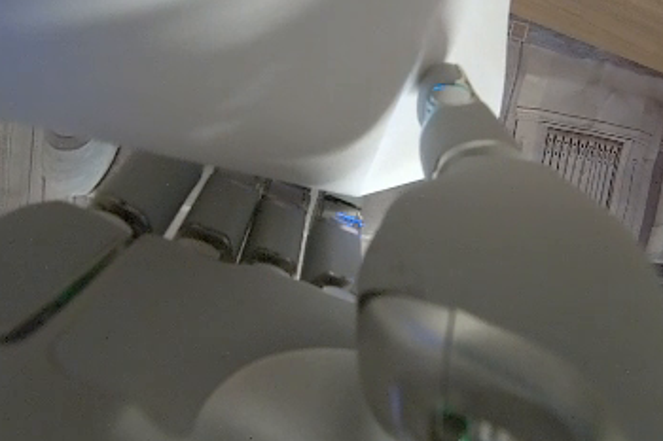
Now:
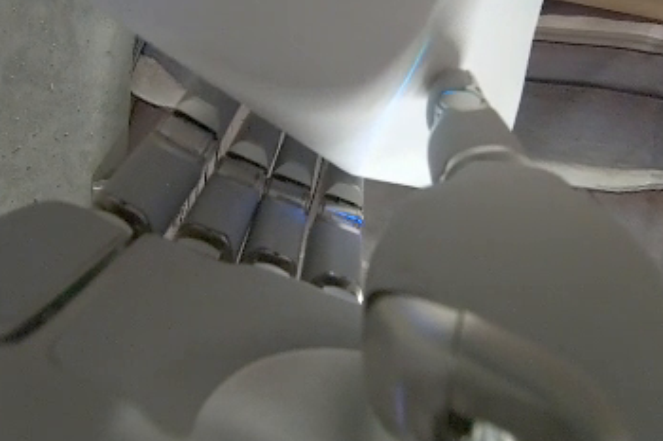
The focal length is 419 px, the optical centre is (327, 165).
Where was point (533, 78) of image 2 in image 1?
[342, 29]
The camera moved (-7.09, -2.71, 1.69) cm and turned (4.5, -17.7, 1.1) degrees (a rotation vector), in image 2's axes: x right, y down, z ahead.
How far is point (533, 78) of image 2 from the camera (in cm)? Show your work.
Same point in image 1: (342, 29)
Lens distortion: small, but non-square pixels can throw off triangulation
Estimated depth ~ 54.5 cm
